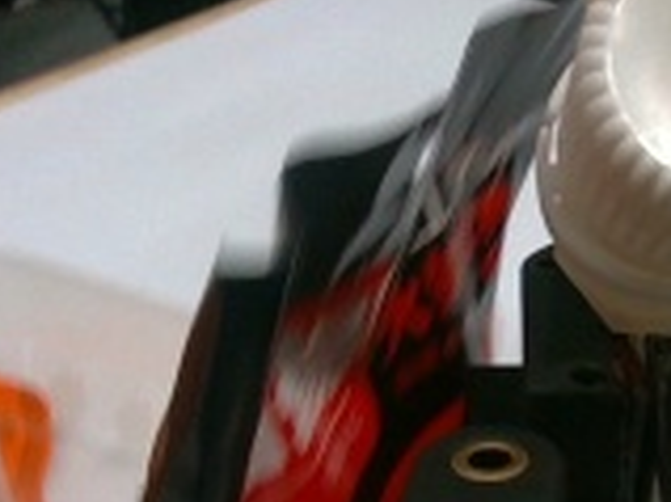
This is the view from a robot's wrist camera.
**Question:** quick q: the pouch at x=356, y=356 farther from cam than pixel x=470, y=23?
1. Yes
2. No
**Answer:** 2

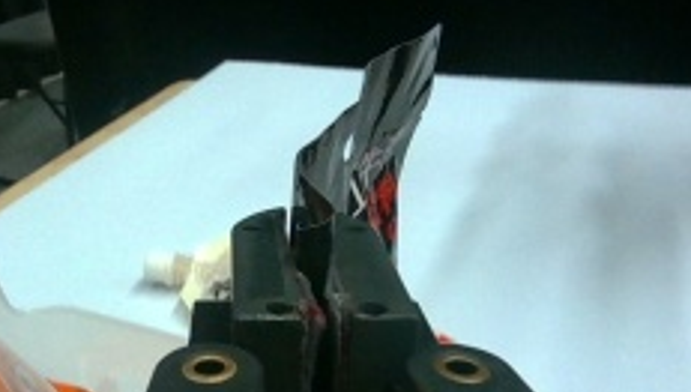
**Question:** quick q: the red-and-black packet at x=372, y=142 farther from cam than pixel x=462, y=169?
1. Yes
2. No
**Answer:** 2

